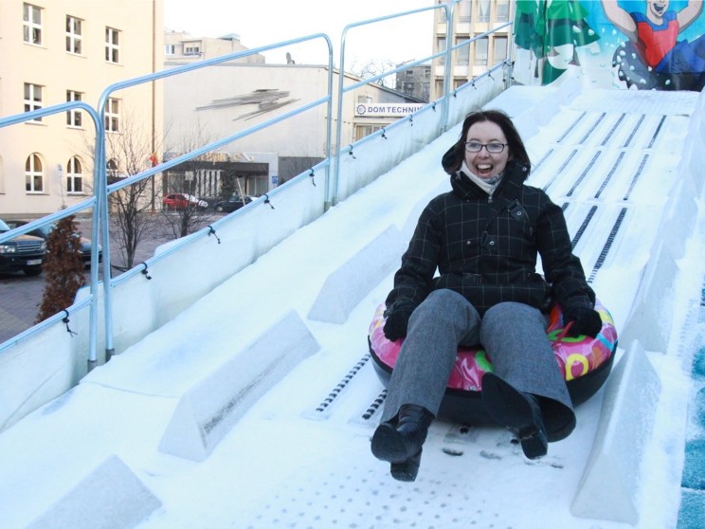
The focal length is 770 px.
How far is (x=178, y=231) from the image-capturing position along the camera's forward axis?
66.2 ft

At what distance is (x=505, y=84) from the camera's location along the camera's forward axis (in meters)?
8.63

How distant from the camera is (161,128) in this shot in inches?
1229

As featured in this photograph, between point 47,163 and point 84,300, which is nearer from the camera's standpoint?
point 84,300

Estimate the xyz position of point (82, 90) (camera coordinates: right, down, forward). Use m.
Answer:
(-10.21, -6.58, 29.06)

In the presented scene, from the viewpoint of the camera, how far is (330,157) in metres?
4.84

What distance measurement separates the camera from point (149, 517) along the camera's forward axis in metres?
2.14

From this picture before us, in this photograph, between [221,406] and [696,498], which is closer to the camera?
[696,498]

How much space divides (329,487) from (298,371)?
81 centimetres

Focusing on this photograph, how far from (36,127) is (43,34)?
3.85 meters

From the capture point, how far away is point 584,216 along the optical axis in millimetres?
4469

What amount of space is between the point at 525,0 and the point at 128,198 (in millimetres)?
10887

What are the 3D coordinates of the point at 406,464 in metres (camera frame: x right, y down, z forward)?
(0.14, 0.52, 2.01)

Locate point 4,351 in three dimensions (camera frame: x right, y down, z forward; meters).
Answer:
(-1.17, 0.29, 2.58)

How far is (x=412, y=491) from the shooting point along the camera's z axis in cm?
218

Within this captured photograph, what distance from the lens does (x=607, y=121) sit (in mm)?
6828

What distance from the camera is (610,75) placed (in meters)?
9.11

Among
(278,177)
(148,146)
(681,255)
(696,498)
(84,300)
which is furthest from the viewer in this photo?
(278,177)

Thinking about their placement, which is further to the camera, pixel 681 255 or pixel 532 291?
pixel 681 255

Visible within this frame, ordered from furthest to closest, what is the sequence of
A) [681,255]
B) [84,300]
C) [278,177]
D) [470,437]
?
[278,177], [681,255], [84,300], [470,437]

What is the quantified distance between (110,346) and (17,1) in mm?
26961

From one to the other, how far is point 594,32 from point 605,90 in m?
1.10

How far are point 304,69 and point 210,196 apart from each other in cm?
1863
